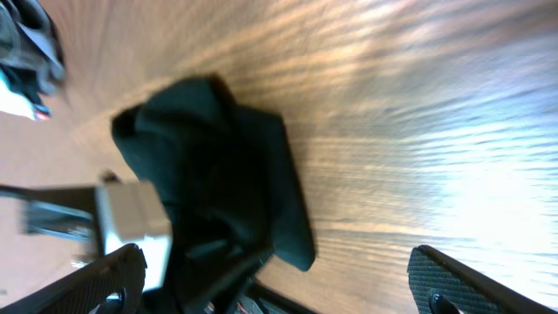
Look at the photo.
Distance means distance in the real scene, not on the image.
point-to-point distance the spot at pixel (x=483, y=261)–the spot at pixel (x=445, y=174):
6.4cm
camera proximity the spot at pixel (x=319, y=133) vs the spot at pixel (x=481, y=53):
the spot at pixel (x=481, y=53)
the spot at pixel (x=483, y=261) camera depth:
16.8cm
